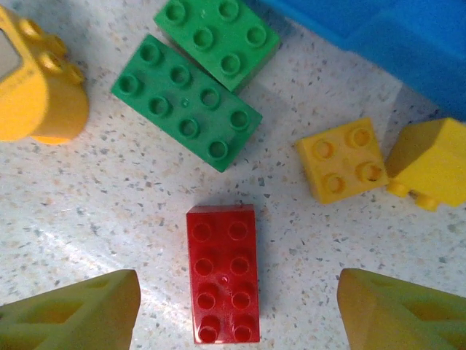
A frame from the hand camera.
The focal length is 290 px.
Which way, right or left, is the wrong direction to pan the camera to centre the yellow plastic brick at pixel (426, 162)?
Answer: Left.
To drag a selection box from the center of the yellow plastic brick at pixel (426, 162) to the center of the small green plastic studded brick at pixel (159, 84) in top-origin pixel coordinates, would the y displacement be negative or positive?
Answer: Negative.
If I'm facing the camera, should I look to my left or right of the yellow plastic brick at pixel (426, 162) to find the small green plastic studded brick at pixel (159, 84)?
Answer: Right.
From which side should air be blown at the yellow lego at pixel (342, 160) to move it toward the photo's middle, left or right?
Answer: Right.
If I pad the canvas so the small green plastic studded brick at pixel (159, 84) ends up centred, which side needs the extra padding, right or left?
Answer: Left.
